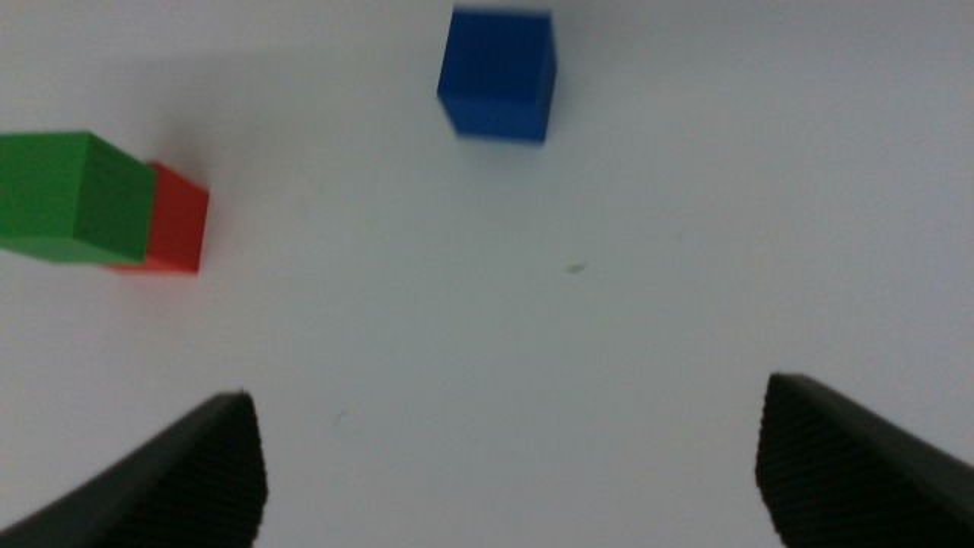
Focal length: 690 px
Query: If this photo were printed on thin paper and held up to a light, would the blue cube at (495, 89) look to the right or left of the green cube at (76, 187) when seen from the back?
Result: left
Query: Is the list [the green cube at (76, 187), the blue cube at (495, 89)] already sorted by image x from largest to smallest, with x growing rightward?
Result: no
